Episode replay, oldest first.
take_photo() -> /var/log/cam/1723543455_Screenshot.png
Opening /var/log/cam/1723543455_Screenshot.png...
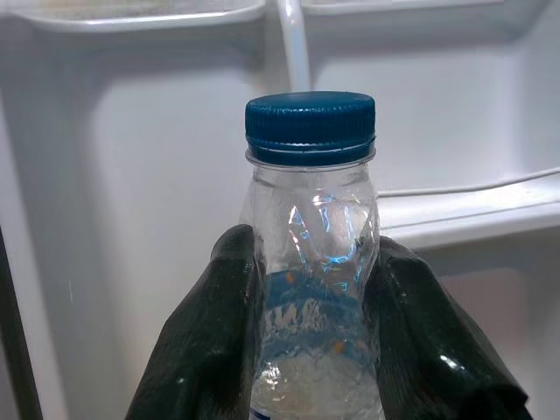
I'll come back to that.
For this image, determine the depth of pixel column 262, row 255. About 8.5 centimetres from the camera.
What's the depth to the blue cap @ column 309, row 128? It's about 7.0 centimetres away.
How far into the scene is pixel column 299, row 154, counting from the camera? Approximately 7.2 centimetres.
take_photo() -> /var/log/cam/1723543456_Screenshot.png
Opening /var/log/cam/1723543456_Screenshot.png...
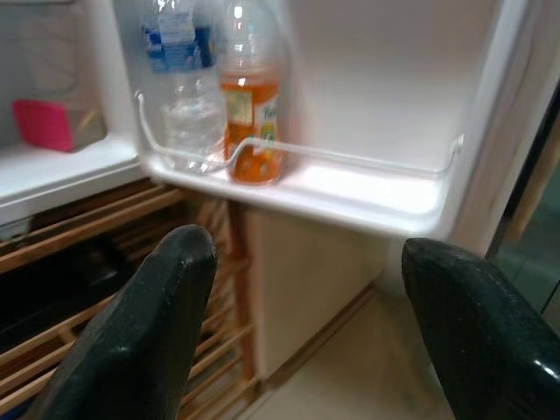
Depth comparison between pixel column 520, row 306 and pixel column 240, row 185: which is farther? Pixel column 240, row 185 is the more distant one.
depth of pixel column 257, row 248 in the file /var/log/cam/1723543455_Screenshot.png Somewhere near 8.5 centimetres.
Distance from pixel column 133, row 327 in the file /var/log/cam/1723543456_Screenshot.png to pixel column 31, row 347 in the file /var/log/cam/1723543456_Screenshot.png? Estimated: 52.3 centimetres.
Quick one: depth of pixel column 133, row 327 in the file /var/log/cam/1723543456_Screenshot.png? 5.7 centimetres or so.
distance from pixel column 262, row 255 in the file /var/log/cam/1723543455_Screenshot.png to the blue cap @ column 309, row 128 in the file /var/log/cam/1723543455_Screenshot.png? I get 3.2 centimetres.
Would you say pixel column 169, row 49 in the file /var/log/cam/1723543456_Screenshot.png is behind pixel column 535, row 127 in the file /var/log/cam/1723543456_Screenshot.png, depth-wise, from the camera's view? yes
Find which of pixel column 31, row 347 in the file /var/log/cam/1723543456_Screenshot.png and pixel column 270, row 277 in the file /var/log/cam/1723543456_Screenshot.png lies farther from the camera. It would be pixel column 270, row 277 in the file /var/log/cam/1723543456_Screenshot.png.
